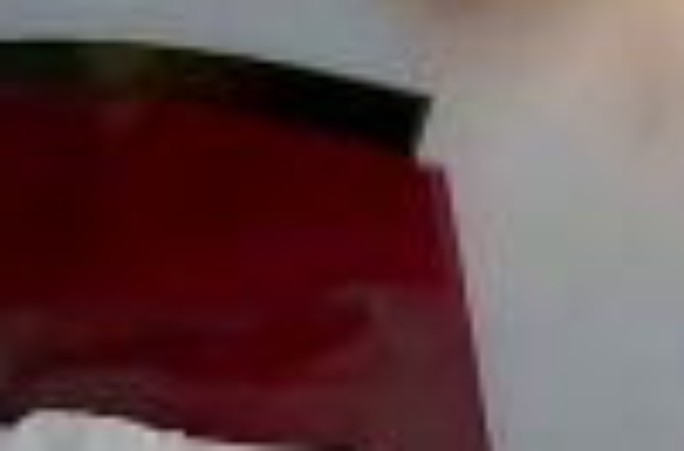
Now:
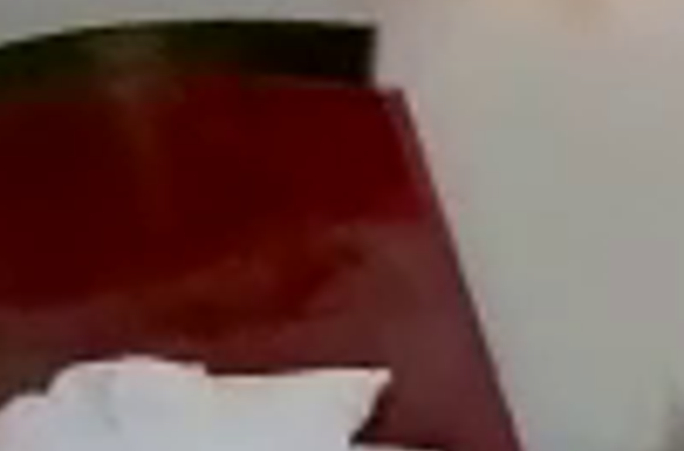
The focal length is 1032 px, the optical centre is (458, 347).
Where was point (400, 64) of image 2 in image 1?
[447, 142]
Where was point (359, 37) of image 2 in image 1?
[411, 106]
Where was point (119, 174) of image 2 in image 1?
[117, 202]
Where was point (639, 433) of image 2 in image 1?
out of view
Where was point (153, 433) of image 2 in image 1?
out of view
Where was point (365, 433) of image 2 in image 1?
out of view
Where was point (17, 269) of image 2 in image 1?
out of view
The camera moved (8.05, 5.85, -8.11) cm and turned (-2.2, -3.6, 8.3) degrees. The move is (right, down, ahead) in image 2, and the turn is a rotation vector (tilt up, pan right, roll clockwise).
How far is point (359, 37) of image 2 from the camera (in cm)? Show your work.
Same point in image 1: (411, 106)
Lens distortion: too large to triangulate
Estimated depth ≈ 103.0 cm
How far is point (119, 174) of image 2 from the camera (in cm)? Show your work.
Same point in image 1: (117, 202)
Lens distortion: too large to triangulate
Estimated depth ≈ 124.3 cm
